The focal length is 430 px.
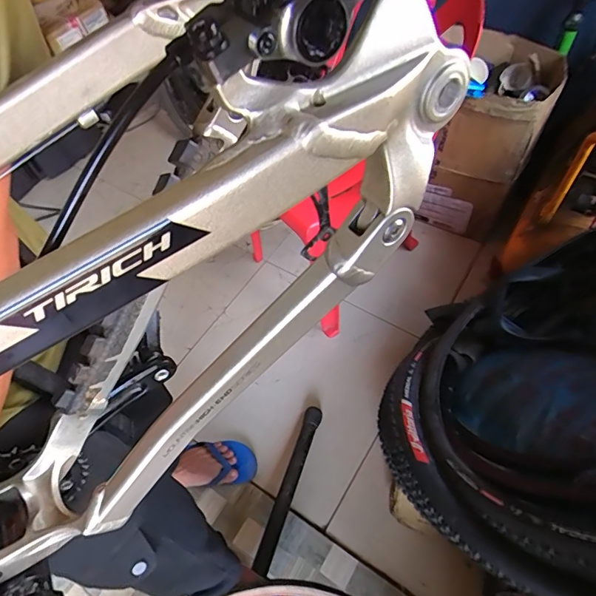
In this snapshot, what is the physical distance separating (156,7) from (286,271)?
1.158 metres

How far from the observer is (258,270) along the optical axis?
1410 mm

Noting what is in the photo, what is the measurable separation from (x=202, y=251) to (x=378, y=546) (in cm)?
103.2

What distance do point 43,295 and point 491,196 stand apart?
1270mm

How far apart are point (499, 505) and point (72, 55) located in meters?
0.605

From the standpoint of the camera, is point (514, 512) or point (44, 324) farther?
point (514, 512)

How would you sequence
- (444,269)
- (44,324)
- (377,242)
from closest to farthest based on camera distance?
(44,324)
(377,242)
(444,269)

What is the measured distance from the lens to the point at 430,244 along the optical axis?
140.9cm

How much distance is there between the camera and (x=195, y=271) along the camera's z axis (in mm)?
1410

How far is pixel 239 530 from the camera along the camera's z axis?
1022mm

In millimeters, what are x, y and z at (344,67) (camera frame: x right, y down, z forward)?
(17, -82, 152)

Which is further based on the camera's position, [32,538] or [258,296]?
[258,296]

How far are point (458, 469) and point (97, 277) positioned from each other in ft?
1.943

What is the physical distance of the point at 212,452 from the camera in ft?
3.530

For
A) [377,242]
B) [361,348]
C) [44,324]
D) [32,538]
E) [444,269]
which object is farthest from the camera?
[444,269]

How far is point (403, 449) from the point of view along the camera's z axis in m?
0.658

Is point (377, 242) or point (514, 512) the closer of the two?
point (377, 242)

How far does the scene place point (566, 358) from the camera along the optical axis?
2.443ft

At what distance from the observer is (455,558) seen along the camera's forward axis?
3.071 ft

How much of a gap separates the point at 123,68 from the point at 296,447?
3.210ft

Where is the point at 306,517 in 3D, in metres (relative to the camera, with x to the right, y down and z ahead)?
(0.020, 0.522, 1.019)

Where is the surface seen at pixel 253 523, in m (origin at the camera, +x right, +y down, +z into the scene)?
(-0.107, 0.540, 1.023)

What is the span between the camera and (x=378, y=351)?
1.232 m
